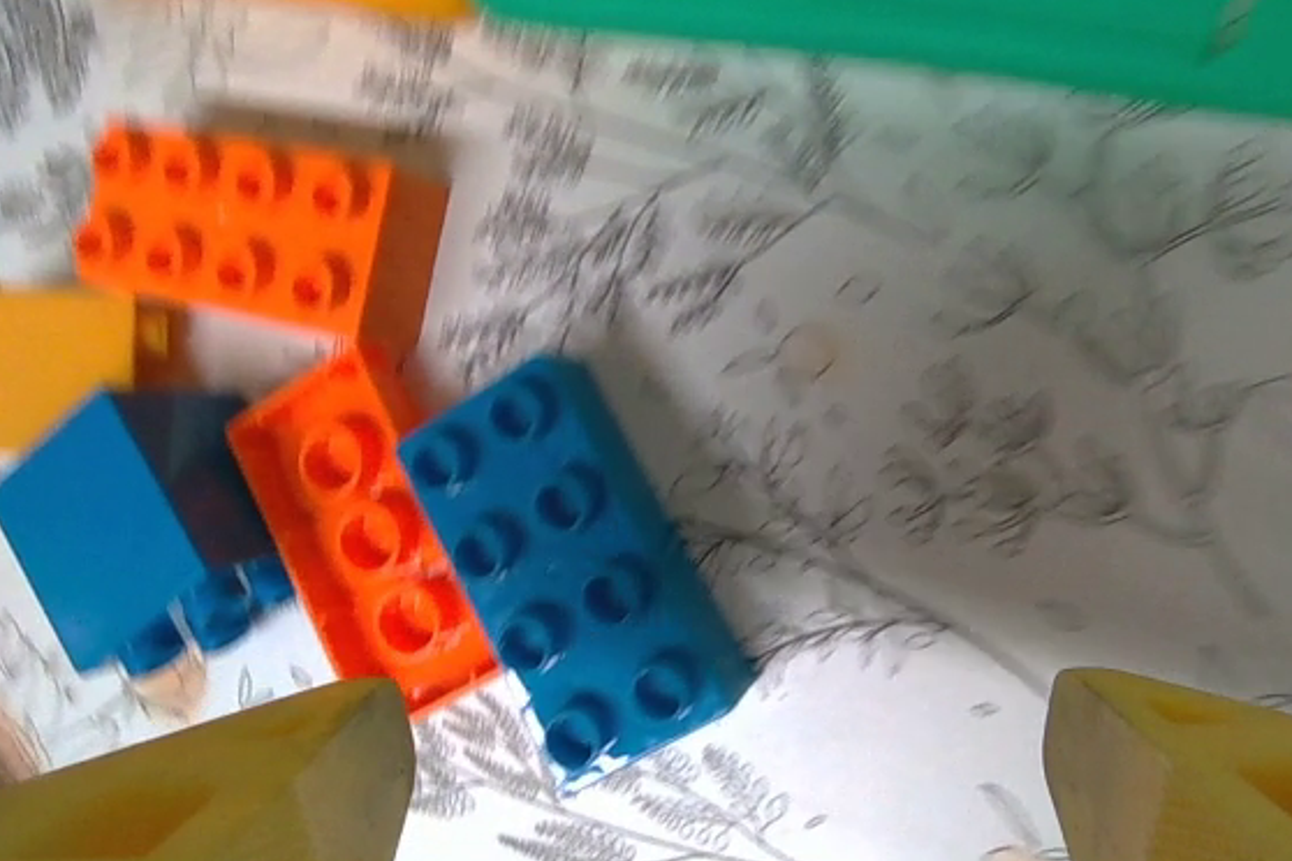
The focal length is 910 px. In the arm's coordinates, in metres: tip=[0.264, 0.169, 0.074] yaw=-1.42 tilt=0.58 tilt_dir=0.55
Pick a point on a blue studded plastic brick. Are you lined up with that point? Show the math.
Blue studded plastic brick: at (589, 598)
Where the gripper would land: (815, 615)
Error right in the image ≈ -0.031 m
Error up in the image ≈ 0.006 m
Image right, in the arm's axes = (cos(yaw), sin(yaw)) = (cos(-1.42), sin(-1.42)) = (0.150, -0.989)
Image up, in the arm's axes = (-sin(yaw), cos(yaw)) = (0.989, 0.150)
Move = error right · image right + error up · image up = -0.031 · (0.150, -0.989) + 0.006 · (0.989, 0.150) = (0.001, 0.032) m
Target = tip + move = (0.264, 0.169) + (0.001, 0.032) = (0.265, 0.201) m
Distance to move = √(0.001² + 0.032²) = 0.032 m
Lined up (within 0.02 m)? 0.032 ≥ 0.02, so no
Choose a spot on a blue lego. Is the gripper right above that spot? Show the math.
Blue lego: at (133, 510)
Where the gripper would land: (815, 615)
Error right in the image ≈ -0.108 m
Error up in the image ≈ 0.019 m
Image right, in the arm's axes = (cos(yaw), sin(yaw)) = (cos(-1.42), sin(-1.42)) = (0.150, -0.989)
Image up, in the arm's axes = (-sin(yaw), cos(yaw)) = (0.989, 0.150)
Move = error right · image right + error up · image up = -0.108 · (0.150, -0.989) + 0.019 · (0.989, 0.150) = (0.003, 0.110) m
Target = tip + move = (0.264, 0.169) + (0.003, 0.110) = (0.267, 0.279) m
Distance to move = √(0.003² + 0.110²) = 0.110 m
Lined up (within 0.02 m)? 0.110 ≥ 0.02, so no
